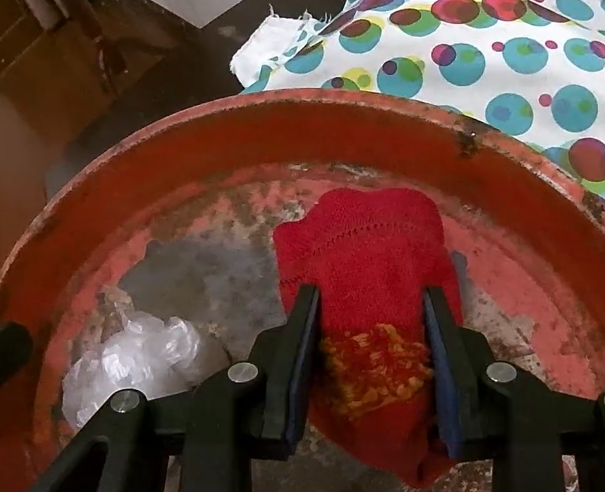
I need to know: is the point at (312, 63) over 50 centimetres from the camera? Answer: no
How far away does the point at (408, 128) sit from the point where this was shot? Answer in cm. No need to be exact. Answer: Close to 15 centimetres.
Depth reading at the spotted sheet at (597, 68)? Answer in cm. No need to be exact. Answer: Around 15 centimetres.
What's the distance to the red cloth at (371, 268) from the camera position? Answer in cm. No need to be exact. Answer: Close to 11 centimetres.
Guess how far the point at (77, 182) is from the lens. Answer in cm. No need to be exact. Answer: 18 centimetres or so.
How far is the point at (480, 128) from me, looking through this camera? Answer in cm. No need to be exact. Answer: It's about 13 centimetres away.
